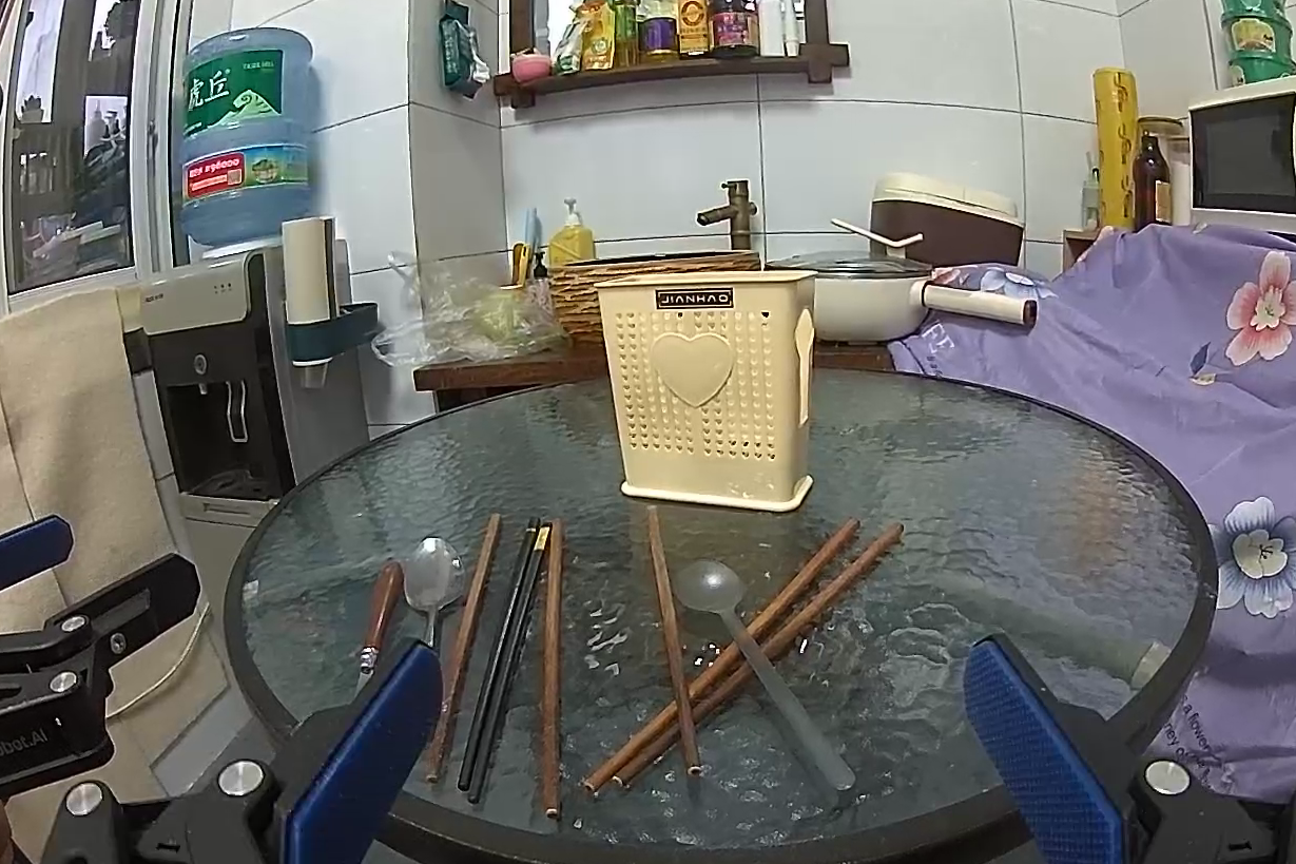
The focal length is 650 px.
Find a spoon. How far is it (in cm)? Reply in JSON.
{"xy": [708, 588], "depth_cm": 32.9}
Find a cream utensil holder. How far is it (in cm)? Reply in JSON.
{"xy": [708, 353], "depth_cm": 41.9}
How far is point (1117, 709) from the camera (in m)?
0.221
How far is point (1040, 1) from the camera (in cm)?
107.9
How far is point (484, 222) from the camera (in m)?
1.304
